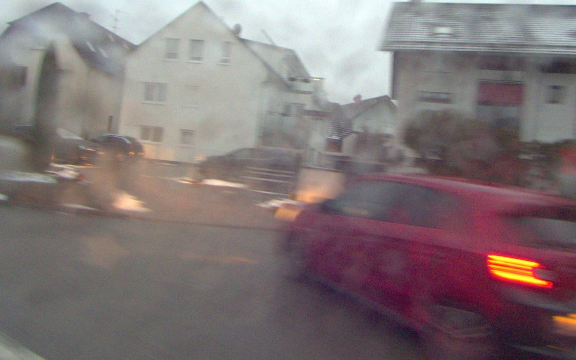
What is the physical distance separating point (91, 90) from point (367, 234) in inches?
1271

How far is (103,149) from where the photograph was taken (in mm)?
21078

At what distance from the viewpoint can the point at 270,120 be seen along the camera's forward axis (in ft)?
91.6

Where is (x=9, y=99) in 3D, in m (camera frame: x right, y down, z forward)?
(-19.04, -5.32, 30.35)

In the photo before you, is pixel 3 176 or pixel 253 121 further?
pixel 253 121

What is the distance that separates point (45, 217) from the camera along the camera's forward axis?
829cm

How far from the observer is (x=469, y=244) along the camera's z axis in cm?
327

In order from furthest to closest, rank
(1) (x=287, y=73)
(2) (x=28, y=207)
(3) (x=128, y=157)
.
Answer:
(1) (x=287, y=73)
(3) (x=128, y=157)
(2) (x=28, y=207)

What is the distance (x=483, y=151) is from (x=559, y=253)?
11935mm

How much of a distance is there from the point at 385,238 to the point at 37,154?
489 inches

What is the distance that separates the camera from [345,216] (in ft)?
15.1

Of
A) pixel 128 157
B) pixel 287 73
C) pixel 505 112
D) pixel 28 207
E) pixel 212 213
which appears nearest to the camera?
pixel 28 207

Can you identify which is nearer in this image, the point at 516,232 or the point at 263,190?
the point at 516,232

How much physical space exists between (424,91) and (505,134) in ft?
17.4

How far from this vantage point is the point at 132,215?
29.7ft

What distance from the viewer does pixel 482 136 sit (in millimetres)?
13503

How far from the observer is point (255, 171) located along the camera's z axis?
18.0m

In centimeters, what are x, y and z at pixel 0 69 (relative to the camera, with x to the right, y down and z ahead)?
(-1943, -726, 3001)

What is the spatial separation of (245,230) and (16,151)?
9.26 meters

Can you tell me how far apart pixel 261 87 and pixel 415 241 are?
25.3m

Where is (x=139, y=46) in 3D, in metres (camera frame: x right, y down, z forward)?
(-10.15, -8.77, 29.71)

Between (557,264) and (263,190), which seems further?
(263,190)

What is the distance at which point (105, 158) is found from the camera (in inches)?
832
